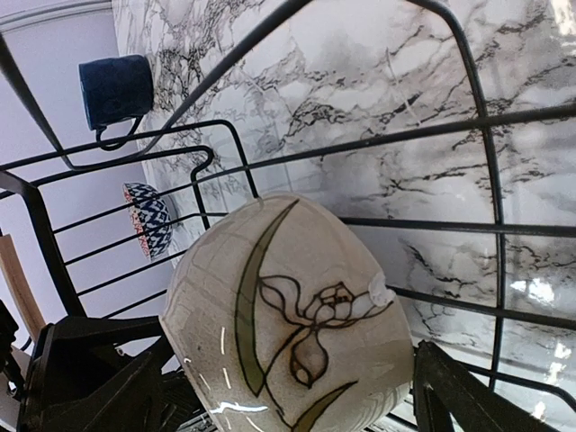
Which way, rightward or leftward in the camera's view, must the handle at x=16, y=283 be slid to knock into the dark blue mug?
rightward
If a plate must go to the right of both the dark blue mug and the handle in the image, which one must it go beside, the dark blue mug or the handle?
the dark blue mug
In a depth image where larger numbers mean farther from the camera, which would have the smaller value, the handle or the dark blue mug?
the handle
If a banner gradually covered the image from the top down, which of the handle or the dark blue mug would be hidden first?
the dark blue mug
